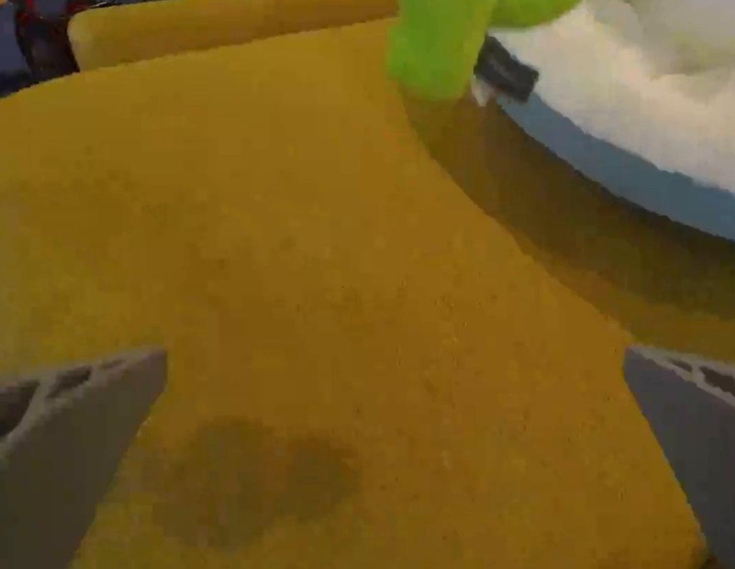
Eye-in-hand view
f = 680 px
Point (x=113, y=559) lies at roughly 0.30 m from the camera.
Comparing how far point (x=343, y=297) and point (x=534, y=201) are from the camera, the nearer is point (x=343, y=297).
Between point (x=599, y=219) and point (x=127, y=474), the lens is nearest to point (x=127, y=474).
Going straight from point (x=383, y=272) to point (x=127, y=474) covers 0.17 m.
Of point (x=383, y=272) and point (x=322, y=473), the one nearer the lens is point (x=322, y=473).
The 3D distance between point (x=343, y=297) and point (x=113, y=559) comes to 0.17 m.
